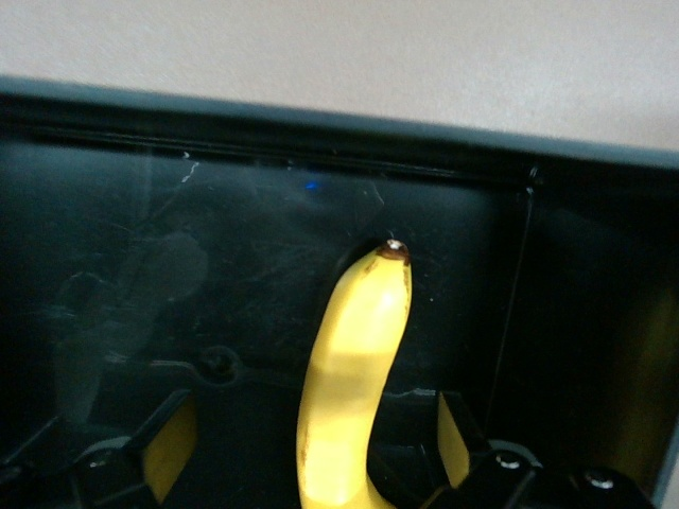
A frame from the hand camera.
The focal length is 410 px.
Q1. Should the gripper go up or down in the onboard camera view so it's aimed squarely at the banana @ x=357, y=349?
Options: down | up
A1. up

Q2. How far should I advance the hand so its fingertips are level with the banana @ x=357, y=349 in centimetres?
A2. 1.0 cm.

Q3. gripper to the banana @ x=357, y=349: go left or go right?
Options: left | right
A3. right

